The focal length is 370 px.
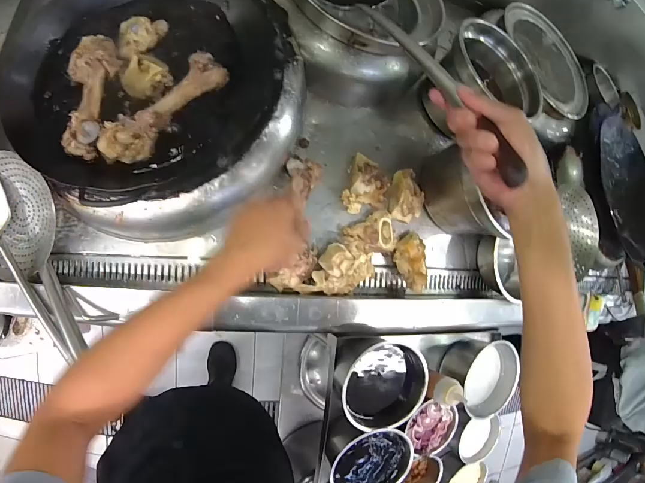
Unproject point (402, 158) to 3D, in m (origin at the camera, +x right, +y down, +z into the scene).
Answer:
(0.177, -0.177, 0.773)

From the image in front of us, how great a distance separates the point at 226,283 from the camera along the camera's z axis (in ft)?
1.222

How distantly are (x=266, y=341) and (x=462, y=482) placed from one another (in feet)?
3.099

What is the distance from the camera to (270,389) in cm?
133.9

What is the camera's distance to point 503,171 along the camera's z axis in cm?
29.8

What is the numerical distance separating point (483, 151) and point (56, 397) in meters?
0.443

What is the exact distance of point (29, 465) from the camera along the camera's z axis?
0.589ft

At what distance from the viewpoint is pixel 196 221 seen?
0.593 m

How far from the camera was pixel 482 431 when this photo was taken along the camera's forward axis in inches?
26.25

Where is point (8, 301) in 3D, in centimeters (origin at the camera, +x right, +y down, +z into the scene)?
(-55.0, 10.4, 47.4)

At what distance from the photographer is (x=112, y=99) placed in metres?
0.486

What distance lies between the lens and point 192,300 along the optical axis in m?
0.358

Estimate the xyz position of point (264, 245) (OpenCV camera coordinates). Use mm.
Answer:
(-62, 4, 397)

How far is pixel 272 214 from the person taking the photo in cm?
40.7
